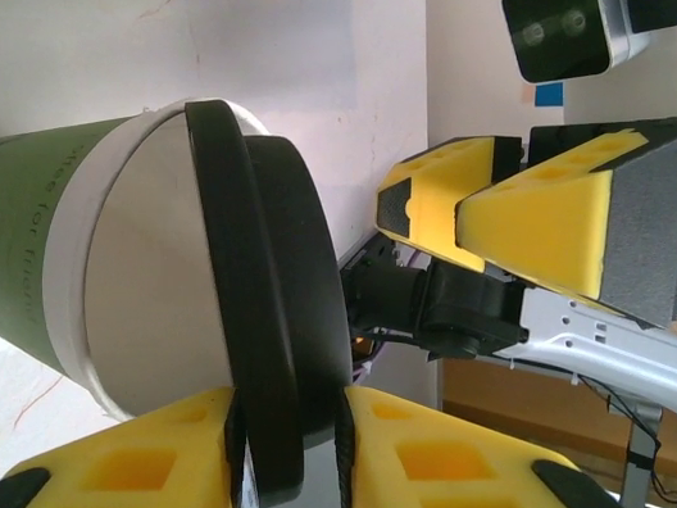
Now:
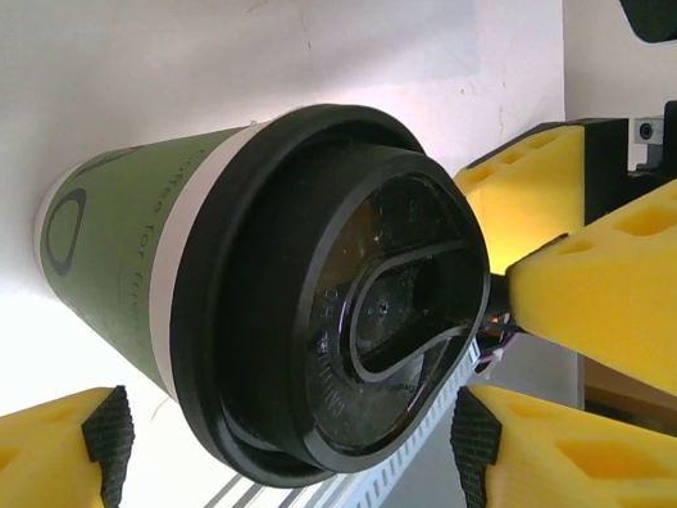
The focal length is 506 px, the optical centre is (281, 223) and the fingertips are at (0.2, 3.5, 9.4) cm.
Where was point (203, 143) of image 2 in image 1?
[94, 129]
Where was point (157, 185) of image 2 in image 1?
[49, 166]
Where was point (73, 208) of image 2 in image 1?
out of view
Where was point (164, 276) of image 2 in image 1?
[61, 250]
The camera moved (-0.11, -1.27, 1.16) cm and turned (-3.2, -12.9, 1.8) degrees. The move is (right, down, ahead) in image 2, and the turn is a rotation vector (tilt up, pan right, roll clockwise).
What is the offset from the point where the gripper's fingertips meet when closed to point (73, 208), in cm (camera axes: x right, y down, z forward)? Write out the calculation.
Match in image 1: out of view, so can't triangulate
Depth ≈ 15.0 cm
Right of the camera = (x - centre x) * depth / focal length = (73 - 281) * 15.0 / 506 = -6.2 cm
Down from the camera = (y - centre y) * depth / focal length = (208 - 223) * 15.0 / 506 = -0.4 cm
Offset = (right, down, depth) - fingertips = (-6.2, -0.4, 15.0) - (0.2, 3.5, 9.4) = (-6.4, -3.9, 5.6) cm
Is that point where the fingertips would close? no
